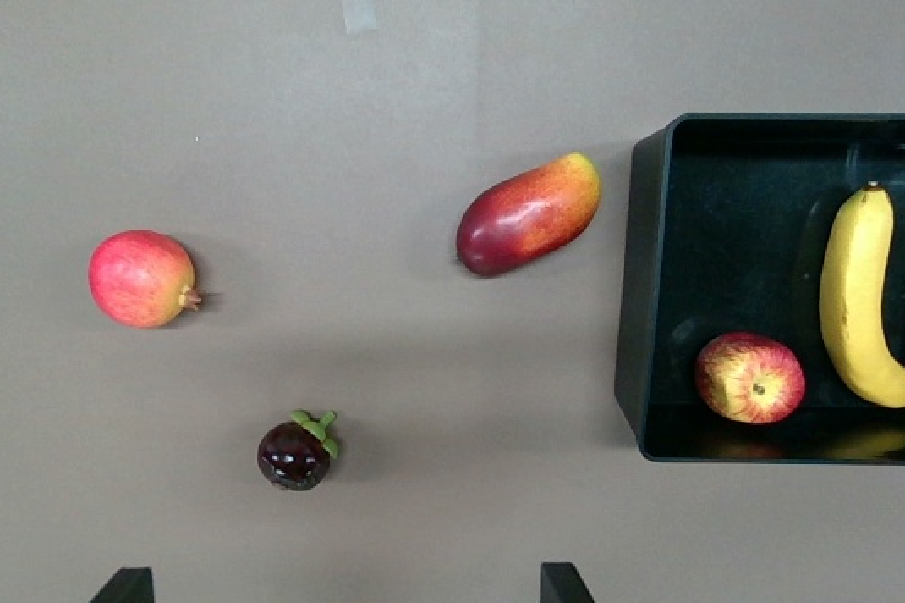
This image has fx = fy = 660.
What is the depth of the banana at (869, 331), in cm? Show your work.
Real size ≈ 16.7 cm
Endpoints: (843, 204), (885, 405)
Size in the image = √((885 - 843)² + (405 - 204)²) = 205 px
Distance from the camera = focal length × real size / size in the image = 660 × 16.7 / 205 = 53.8 cm
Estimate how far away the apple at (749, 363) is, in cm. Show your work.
Real size ≈ 7.0 cm
Endpoints: (749, 332), (749, 422)
Size in the image = 422 - 332 = 90 px
Distance from the camera = focal length × real size / size in the image = 660 × 7.0 / 90 = 51.3 cm
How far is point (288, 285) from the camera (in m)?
0.550
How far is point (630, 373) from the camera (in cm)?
51.2
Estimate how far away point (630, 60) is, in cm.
50.1
